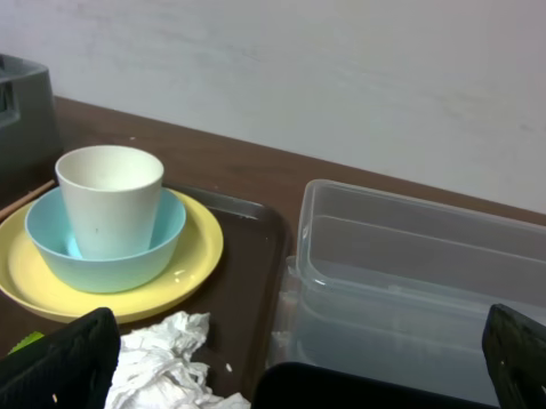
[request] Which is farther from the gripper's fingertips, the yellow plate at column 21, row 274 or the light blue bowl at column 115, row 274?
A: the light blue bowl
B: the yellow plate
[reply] B: the yellow plate
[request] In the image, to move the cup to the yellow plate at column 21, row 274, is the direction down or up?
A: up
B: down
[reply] B: down
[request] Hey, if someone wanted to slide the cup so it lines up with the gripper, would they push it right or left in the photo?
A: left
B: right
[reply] B: right
